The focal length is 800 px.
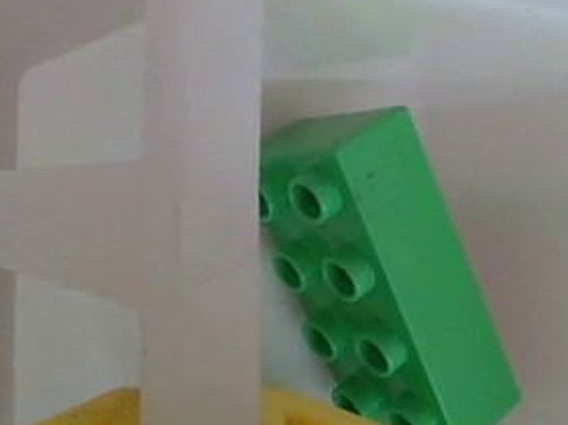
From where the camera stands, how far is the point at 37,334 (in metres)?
0.137

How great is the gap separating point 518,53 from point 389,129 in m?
0.027

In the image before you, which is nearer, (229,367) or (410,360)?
(229,367)

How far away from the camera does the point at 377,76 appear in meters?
0.154

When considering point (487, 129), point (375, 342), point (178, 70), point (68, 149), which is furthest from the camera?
point (487, 129)

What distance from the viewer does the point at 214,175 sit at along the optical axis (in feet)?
0.249

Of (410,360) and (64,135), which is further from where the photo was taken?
(410,360)

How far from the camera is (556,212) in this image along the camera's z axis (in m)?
0.173

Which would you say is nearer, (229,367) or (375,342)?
(229,367)

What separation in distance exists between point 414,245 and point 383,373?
0.084 ft

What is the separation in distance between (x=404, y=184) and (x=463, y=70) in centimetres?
2.3

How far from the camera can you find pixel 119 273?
0.267ft

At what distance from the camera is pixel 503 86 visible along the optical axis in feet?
0.530

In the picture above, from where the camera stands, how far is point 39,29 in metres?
0.139

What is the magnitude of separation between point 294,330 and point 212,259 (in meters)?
0.100

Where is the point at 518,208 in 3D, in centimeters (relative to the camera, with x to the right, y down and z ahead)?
(4.9, -0.1, 17.9)

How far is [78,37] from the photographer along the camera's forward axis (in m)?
0.144

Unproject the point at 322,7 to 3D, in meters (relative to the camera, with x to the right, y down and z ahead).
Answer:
(0.005, -0.025, 0.095)

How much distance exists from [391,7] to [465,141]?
0.091 m

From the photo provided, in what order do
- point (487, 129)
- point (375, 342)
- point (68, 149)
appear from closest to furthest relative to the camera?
point (68, 149) → point (375, 342) → point (487, 129)

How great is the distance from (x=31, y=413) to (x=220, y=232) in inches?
3.10

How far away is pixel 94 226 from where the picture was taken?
8.7cm

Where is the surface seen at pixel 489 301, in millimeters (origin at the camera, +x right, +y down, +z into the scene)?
(45, 19, 187)
